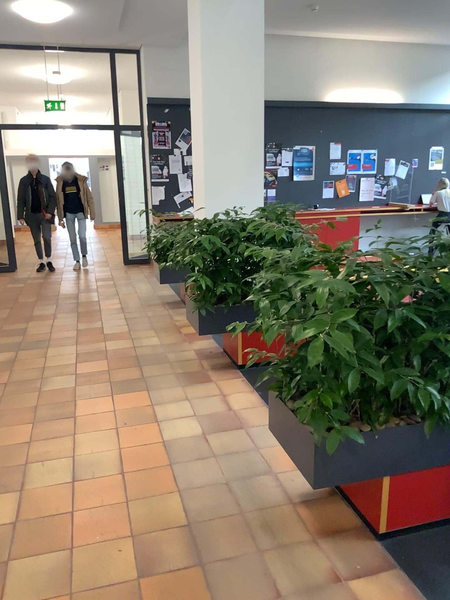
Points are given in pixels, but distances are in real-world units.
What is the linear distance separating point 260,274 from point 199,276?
1.68 meters

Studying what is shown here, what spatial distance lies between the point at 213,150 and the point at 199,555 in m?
3.48

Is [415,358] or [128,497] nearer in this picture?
[415,358]

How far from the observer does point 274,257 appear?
1.99 meters

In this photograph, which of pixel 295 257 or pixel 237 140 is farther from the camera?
pixel 237 140

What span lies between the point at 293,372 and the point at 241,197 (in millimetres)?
2995

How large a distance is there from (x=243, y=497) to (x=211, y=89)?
3481mm

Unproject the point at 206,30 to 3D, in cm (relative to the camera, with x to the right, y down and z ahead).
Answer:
(-15, -228, 432)

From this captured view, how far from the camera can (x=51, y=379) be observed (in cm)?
382

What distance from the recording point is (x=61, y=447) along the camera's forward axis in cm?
286

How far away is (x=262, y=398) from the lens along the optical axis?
11.2ft

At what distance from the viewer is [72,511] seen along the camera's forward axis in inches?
91.0

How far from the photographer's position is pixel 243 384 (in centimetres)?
366

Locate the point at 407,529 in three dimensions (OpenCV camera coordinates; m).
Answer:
(0.80, 1.03, 2.17)

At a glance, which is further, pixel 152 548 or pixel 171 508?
pixel 171 508

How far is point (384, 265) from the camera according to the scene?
1961mm

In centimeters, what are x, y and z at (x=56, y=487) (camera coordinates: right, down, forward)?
(-84, 97, 249)

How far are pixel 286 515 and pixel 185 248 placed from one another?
2.25m

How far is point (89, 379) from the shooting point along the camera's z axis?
3811mm

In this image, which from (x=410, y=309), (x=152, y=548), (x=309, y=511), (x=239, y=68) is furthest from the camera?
(x=239, y=68)

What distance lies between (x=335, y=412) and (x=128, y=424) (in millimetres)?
1667

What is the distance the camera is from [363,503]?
7.19 feet

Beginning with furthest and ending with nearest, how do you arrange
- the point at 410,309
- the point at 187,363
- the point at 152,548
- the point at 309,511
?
the point at 187,363, the point at 309,511, the point at 152,548, the point at 410,309
